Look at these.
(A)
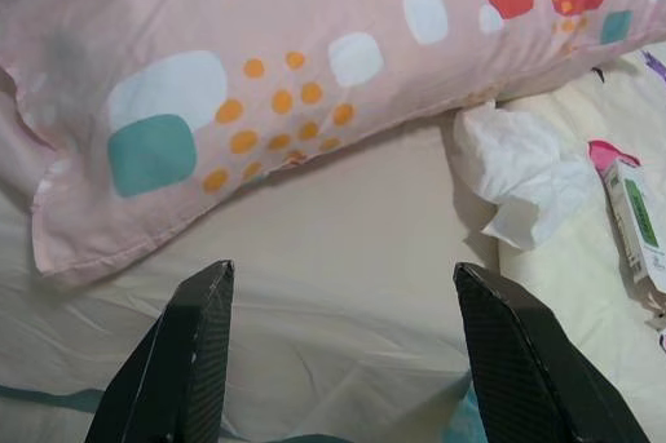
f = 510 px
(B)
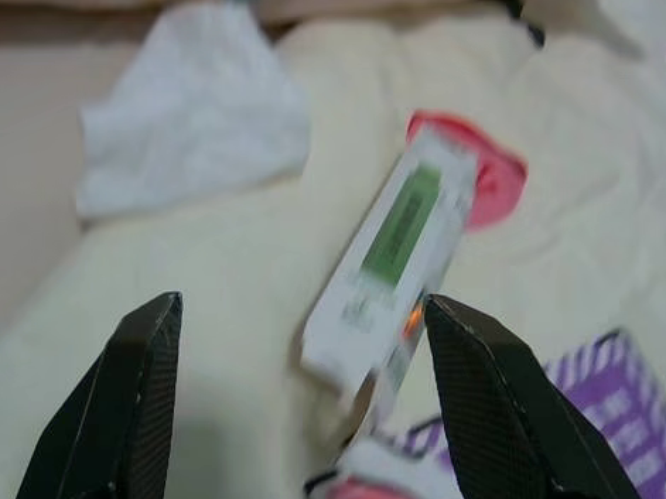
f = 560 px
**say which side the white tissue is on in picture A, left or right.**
Right

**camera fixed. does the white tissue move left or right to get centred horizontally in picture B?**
Right

